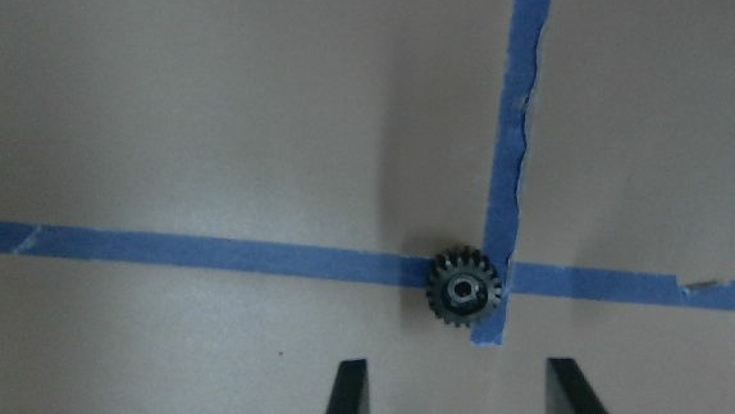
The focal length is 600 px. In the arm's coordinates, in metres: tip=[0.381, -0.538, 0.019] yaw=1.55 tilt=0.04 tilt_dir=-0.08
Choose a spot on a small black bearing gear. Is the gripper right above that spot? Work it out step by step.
Small black bearing gear: at (465, 287)
Where the gripper would land: (450, 350)
Error right in the image: about 0.004 m
Error up in the image: about 0.023 m
Image right, in the arm's axes = (cos(yaw), sin(yaw)) = (cos(1.55), sin(1.55)) = (0.021, 1.000)
Image up, in the arm's axes = (-sin(yaw), cos(yaw)) = (-1.000, 0.021)
Move = error right * image right + error up * image up = 0.004 * (0.021, 1.000) + 0.023 * (-1.000, 0.021) = (-0.023, 0.004) m
Goal = tip + move = (0.381, -0.538) + (-0.023, 0.004) = (0.358, -0.534) m
Length of the move = sqrt((-0.023)^2 + 0.004^2) = 0.023 m
Lined up (within 0.02 m)? 0.023 >= 0.02, so no
